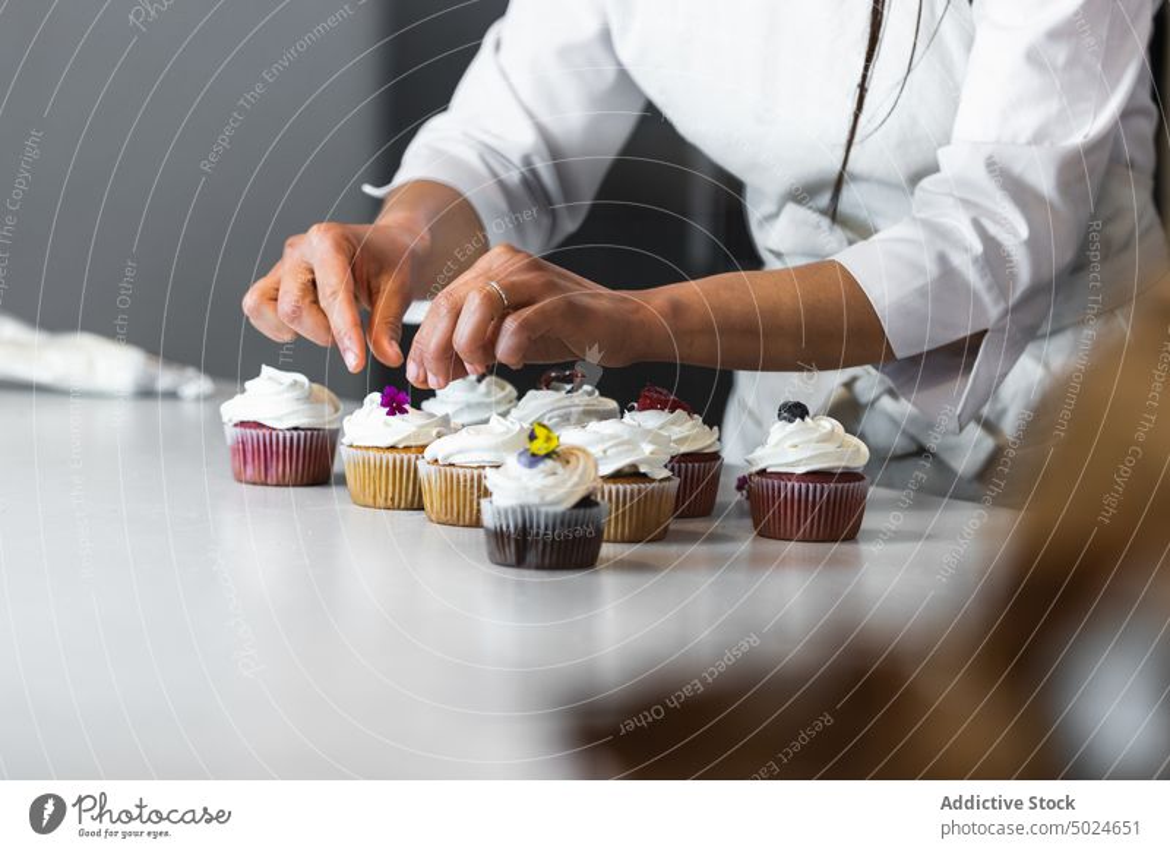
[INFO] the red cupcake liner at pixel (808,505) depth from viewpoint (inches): 47.6
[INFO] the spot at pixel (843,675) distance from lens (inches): 40.2
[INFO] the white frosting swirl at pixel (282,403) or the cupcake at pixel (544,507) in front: cupcake
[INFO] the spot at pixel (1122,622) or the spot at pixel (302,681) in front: spot at pixel (302,681)
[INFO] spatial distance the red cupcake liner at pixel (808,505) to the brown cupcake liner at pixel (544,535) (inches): 6.8
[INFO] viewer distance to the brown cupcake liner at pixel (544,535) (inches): 44.0
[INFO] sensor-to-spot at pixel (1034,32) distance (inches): 51.1
